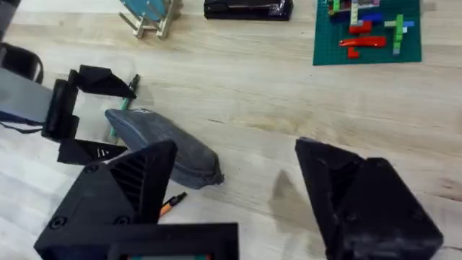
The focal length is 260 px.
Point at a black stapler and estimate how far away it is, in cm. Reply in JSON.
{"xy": [268, 10], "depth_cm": 50.5}
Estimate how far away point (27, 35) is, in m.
0.785
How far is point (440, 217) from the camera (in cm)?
34.5
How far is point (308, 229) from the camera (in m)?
0.394
